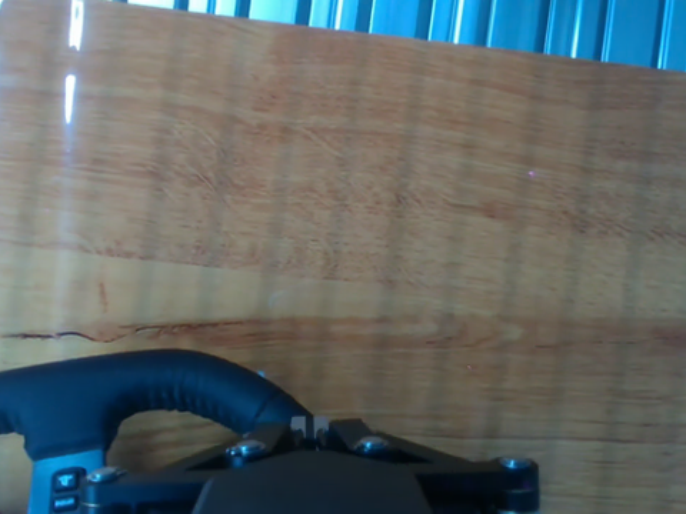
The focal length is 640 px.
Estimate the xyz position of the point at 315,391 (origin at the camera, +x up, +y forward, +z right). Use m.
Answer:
(-0.089, 0.426, -0.018)

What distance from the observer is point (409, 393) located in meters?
0.431

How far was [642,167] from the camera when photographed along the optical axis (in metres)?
0.440

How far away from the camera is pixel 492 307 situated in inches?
17.08

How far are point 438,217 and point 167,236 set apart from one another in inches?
7.03

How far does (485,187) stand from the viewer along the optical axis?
1.421 ft

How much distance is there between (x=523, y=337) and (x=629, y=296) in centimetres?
7.6

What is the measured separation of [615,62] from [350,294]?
0.779 ft

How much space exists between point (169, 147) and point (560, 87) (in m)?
0.263

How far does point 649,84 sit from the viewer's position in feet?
1.444

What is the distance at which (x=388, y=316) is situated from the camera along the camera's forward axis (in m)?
0.429

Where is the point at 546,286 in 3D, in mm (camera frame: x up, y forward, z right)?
(-19, 436, 136)

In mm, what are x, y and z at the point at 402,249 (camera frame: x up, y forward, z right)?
(5, 430, 39)

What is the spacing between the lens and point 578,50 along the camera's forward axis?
17.36 inches

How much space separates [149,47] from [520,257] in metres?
0.281

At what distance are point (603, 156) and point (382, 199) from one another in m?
0.151

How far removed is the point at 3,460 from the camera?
413 millimetres

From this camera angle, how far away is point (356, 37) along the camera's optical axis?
0.427m
